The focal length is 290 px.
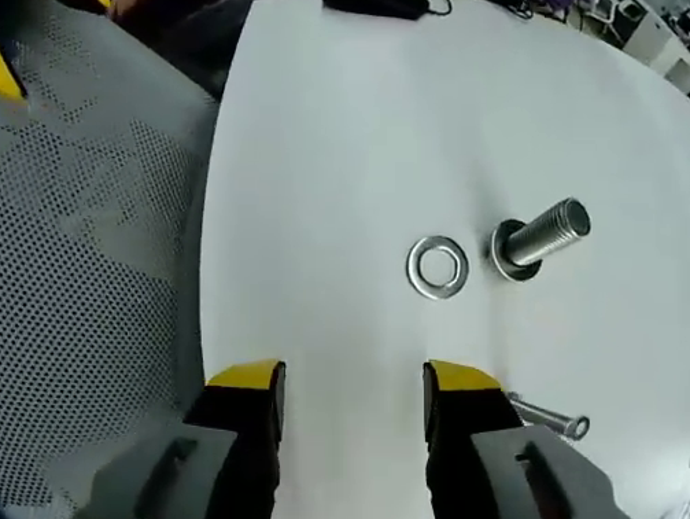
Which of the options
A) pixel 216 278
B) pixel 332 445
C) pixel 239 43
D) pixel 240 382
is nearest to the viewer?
pixel 240 382

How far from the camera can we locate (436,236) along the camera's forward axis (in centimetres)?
16.7

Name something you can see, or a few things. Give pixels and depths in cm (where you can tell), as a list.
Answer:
- threaded stud [543, 236]: 11.0 cm
- washer [438, 267]: 16.3 cm
- loose bolt [552, 420]

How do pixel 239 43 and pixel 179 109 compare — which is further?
pixel 239 43

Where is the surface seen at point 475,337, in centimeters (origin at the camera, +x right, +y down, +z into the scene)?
(7.6, 4.7, 15.4)

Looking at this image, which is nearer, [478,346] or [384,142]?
[478,346]

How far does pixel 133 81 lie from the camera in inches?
5.35

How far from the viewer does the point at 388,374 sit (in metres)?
0.151

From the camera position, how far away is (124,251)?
15.3 centimetres

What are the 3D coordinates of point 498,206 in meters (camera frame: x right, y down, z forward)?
(0.102, -0.034, 0.171)

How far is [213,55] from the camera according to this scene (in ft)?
1.500

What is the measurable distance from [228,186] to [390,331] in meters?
0.137

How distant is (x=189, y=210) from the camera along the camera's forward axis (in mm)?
201

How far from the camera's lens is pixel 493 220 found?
169 millimetres

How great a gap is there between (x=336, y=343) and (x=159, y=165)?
0.181 meters

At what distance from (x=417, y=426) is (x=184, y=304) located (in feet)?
0.584

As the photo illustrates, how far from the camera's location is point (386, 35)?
21.2 centimetres

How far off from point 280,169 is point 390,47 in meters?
0.158
